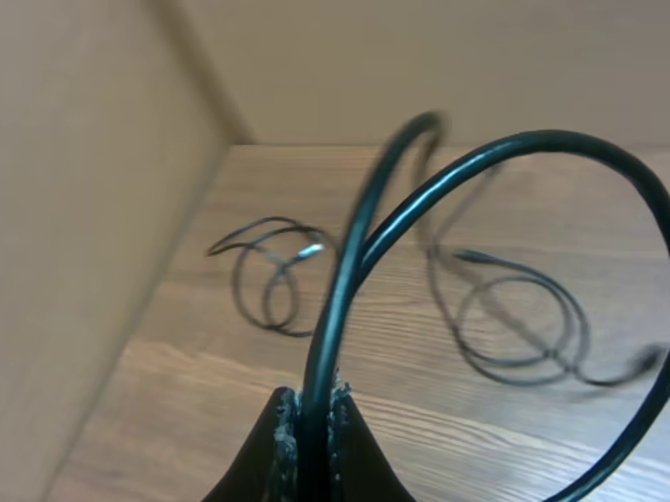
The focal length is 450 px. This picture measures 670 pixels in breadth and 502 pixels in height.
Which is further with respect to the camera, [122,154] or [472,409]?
[122,154]

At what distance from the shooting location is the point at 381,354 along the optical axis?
0.52 m

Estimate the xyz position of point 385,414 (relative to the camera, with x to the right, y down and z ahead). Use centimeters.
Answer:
(5.4, 17.5, 48.6)

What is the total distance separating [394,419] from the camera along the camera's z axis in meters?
0.48

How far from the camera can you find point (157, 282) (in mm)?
684

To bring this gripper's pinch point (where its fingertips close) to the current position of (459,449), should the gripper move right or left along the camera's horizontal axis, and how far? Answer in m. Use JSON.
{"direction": "right", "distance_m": 0.127}

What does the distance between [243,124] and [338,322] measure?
0.74 m

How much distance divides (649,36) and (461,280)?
1.036ft

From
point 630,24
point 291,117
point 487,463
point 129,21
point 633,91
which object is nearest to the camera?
point 487,463

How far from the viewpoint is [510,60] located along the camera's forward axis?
1.756 feet

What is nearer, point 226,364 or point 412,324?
point 412,324

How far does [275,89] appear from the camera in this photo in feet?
2.26

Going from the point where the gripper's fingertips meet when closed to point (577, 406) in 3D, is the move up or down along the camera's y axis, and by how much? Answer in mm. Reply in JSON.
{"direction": "down", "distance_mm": 116}

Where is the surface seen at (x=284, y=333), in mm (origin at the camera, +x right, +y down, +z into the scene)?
(-65, 105, 574)

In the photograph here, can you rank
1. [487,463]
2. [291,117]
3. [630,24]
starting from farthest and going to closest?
[291,117] → [630,24] → [487,463]

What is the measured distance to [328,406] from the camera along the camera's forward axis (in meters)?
0.08

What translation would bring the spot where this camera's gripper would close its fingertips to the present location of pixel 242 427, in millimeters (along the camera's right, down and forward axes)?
(-104, 171, 426)

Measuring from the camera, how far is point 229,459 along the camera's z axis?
1.655 ft

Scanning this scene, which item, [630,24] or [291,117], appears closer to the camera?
[630,24]

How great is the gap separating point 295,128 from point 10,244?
437 millimetres

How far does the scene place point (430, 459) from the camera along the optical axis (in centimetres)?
45.1

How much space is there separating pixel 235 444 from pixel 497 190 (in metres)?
0.46

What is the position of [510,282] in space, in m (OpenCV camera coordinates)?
(0.202, 0.036, 0.531)

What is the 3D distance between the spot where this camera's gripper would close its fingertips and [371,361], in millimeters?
440

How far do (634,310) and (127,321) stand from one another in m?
0.64

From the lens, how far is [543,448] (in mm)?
431

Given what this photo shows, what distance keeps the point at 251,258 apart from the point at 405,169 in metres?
0.26
